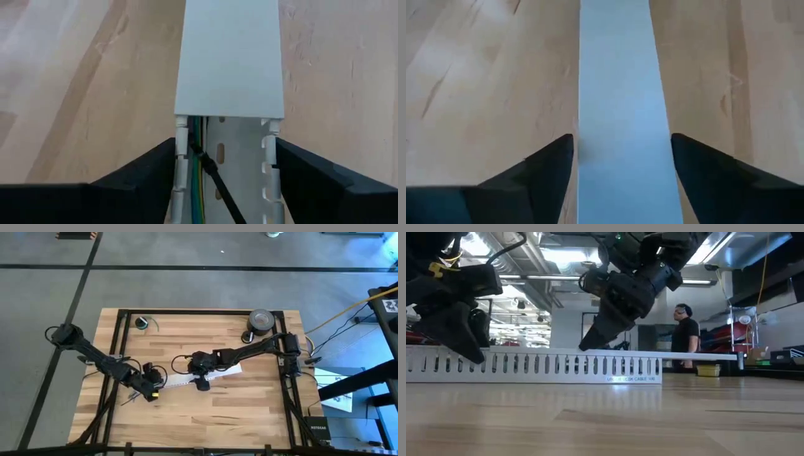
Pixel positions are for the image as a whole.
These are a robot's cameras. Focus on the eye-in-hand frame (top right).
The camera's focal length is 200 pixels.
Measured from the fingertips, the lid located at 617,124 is 1.3 centimeters away.
